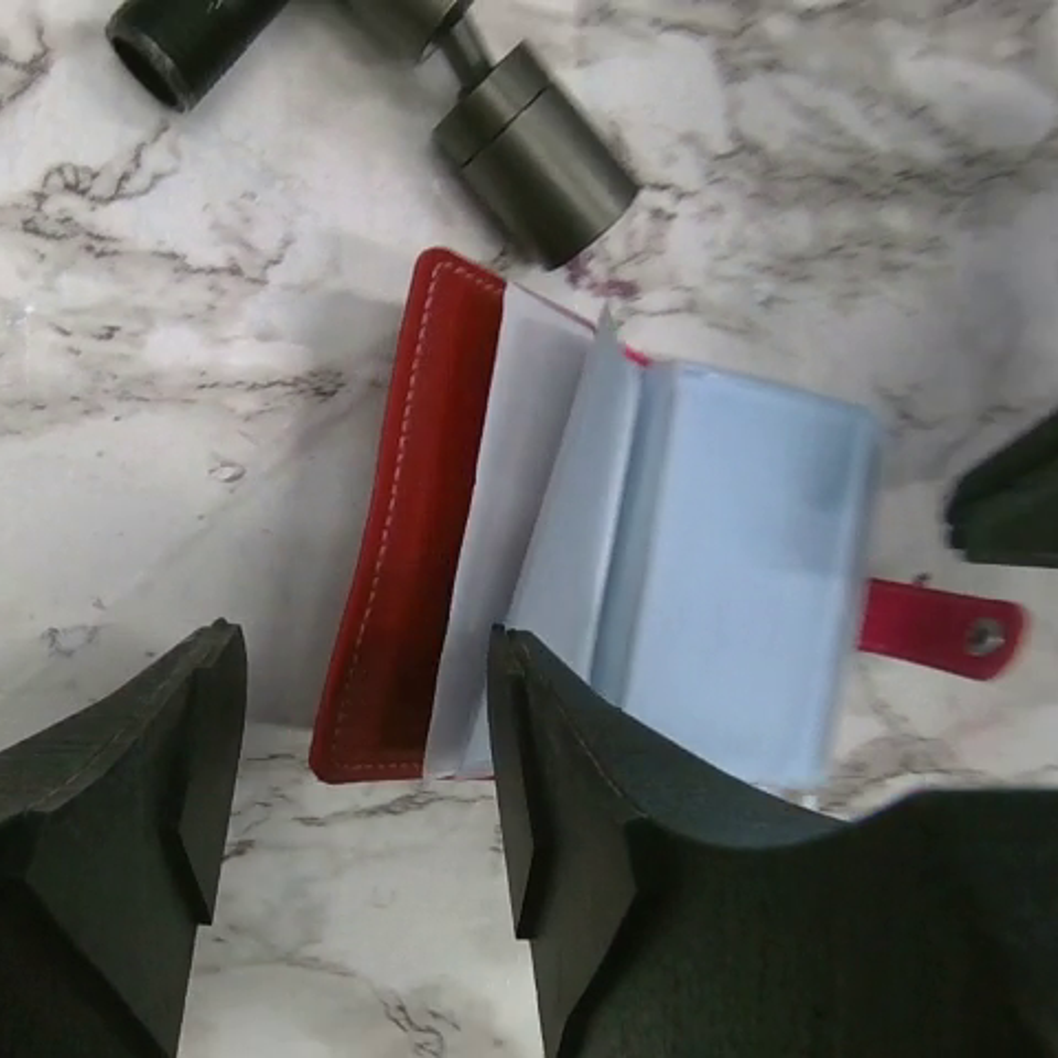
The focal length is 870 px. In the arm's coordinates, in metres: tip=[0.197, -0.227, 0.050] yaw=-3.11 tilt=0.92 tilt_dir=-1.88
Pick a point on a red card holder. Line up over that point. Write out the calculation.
Red card holder: at (375, 710)
Going straight down, the gripper lands at: (332, 636)
Offset right in the image ≈ 0.009 m
Offset up in the image ≈ -0.015 m
Image right, in the arm's axes = (cos(yaw), sin(yaw)) = (cos(-3.11), sin(-3.11)) = (-1.000, -0.032)
Image up, in the arm's axes = (-sin(yaw), cos(yaw)) = (0.032, -1.000)
Move = offset right × image right + offset up × image up = 0.009 × (-1.000, -0.032) + (-0.015) × (0.032, -1.000) = (-0.009, 0.015) m
New position = tip + move = (0.197, -0.227) + (-0.009, 0.015) = (0.188, -0.212) m
Distance to move = √((-0.009)² + 0.015²) = 0.017 m
Lined up already (within 0.02 m)? 0.017 < 0.02, so yes
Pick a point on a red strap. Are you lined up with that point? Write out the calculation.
Red strap: at (966, 638)
Going straight down, the gripper lands at: (332, 636)
Offset right in the image ≈ 0.155 m
Offset up in the image ≈ -0.007 m
Image right, in the arm's axes = (cos(yaw), sin(yaw)) = (cos(-3.11), sin(-3.11)) = (-1.000, -0.032)
Image up, in the arm's axes = (-sin(yaw), cos(yaw)) = (0.032, -1.000)
Move = offset right × image right + offset up × image up = 0.155 × (-1.000, -0.032) + (-0.007) × (0.032, -1.000) = (-0.155, 0.002) m
New position = tip + move = (0.197, -0.227) + (-0.155, 0.002) = (0.042, -0.225) m
Distance to move = √((-0.155)² + 0.002²) = 0.155 m
Lined up (within 0.02 m)? 0.155 ≥ 0.02, so no
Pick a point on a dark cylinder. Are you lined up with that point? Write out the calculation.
Dark cylinder: at (179, 45)
Going straight down, the gripper lands at: (332, 636)
Offset right in the image ≈ -0.028 m
Offset up in the image ≈ 0.107 m
Image right, in the arm's axes = (cos(yaw), sin(yaw)) = (cos(-3.11), sin(-3.11)) = (-1.000, -0.032)
Image up, in the arm's axes = (-sin(yaw), cos(yaw)) = (0.032, -1.000)
Move = offset right × image right + offset up × image up = -0.028 × (-1.000, -0.032) + 0.107 × (0.032, -1.000) = (0.031, -0.106) m
New position = tip + move = (0.197, -0.227) + (0.031, -0.106) = (0.228, -0.333) m
Distance to move = √(0.031² + (-0.106)²) = 0.110 m
Lined up (within 0.02 m)? 0.110 ≥ 0.02, so no
